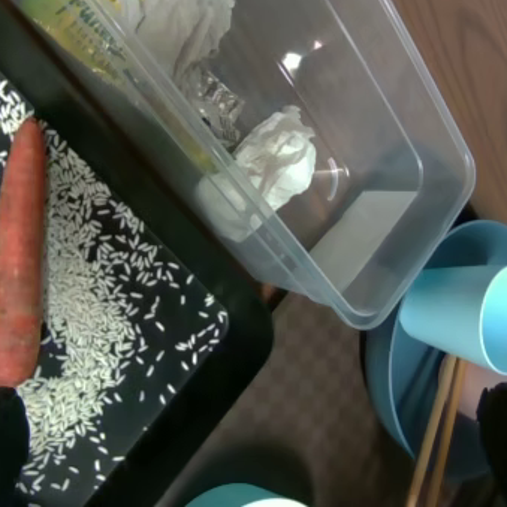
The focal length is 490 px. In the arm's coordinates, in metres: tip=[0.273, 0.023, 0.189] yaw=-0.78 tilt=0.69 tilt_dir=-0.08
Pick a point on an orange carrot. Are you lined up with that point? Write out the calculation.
Orange carrot: pixel (12, 311)
Spot straight below the gripper: (54, 290)
Gap right in the picture: about -0.023 m
Gap up in the picture: about -0.006 m
Picture right, in the arm's axes = (cos(yaw), sin(yaw)) = (cos(-0.78), sin(-0.78)) = (0.711, -0.703)
Picture up, in the arm's axes = (-sin(yaw), cos(yaw)) = (0.703, 0.711)
Move = gap right * picture right + gap up * picture up = -0.023 * (0.711, -0.703) + (-0.006) * (0.703, 0.711) = (-0.021, 0.012) m
Target = tip + move = (0.273, 0.023) + (-0.021, 0.012) = (0.252, 0.035) m
Distance to move = sqrt((-0.021)^2 + 0.012^2) = 0.024 m
Lined up (within 0.02 m)? 0.024 >= 0.02, so no
